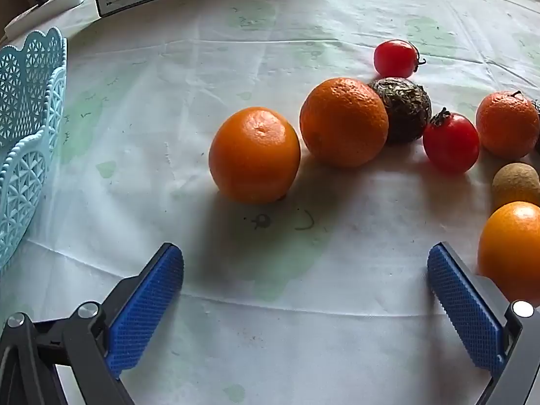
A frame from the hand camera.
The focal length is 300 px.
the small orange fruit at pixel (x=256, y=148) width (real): 34 mm.
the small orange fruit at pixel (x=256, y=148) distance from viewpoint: 107 mm.
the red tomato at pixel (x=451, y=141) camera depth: 123 mm.
